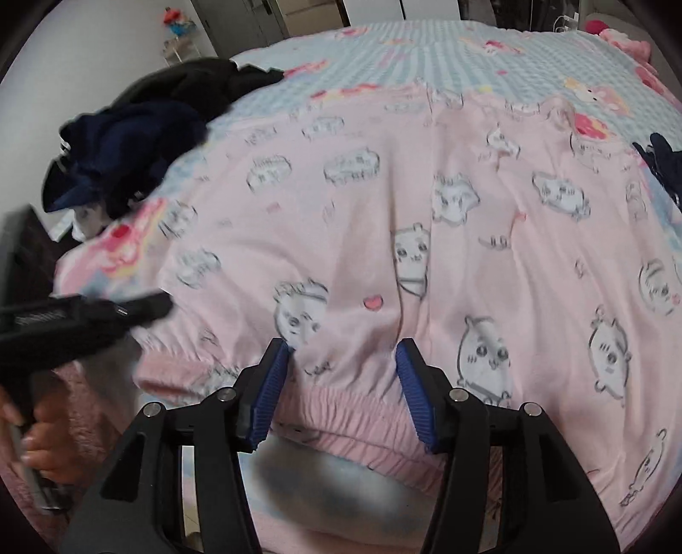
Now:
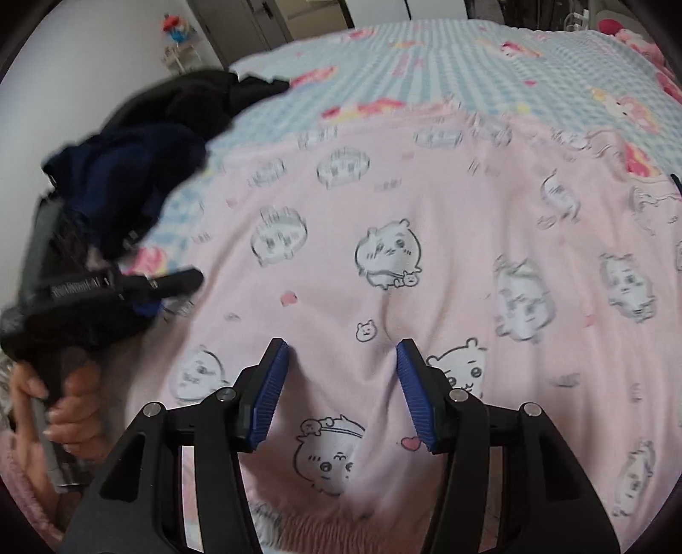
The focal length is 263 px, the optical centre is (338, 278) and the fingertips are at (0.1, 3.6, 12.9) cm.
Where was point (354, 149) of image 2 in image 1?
[332, 115]
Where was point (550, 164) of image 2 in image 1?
[496, 121]
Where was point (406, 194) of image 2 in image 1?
[370, 141]
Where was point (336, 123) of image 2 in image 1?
[322, 102]
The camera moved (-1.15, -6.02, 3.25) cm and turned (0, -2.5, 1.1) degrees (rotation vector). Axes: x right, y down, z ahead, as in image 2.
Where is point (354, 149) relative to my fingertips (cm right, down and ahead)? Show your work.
Same point in image 1: (332, 115)
Lens distortion: too large to triangulate
Depth ≈ 21.3 cm
Right of the camera ≈ 1.4 cm
Down from the camera ≈ -11.5 cm
Offset = (right, down, depth) − fingertips = (1.4, -11.5, 21.3) − (0.1, 3.6, 12.9) = (1.3, -15.1, 8.4) cm
Between the fingers? no
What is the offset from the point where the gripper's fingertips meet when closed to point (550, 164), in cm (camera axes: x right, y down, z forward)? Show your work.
Same point in image 1: (496, 121)
Lens distortion: too large to triangulate
Depth ≈ 14.4 cm
Right of the camera ≈ 17.1 cm
Down from the camera ≈ -9.2 cm
Offset = (right, down, depth) − fingertips = (17.1, -9.2, 14.4) − (0.1, 3.6, 12.9) = (17.0, -12.8, 1.5) cm
Between the fingers? no
